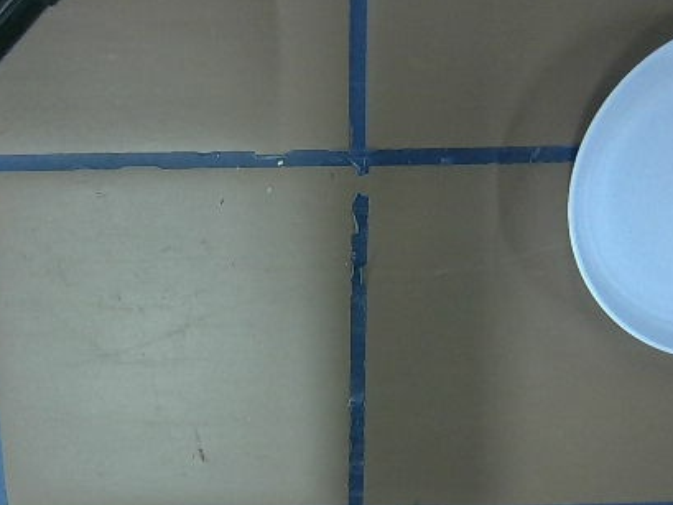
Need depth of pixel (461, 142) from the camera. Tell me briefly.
Roughly 47.3 centimetres.
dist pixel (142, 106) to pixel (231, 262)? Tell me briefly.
That's roughly 10.9 centimetres.
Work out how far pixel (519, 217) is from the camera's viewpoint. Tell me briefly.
About 48.5 centimetres from the camera.
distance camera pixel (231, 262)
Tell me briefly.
I'd say 47.6 centimetres.
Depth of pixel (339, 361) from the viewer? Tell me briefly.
49.4 centimetres or so.
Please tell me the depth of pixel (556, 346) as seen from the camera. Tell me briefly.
About 50.3 centimetres.
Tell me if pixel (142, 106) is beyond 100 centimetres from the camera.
no
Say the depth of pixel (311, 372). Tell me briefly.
Around 49.4 centimetres.
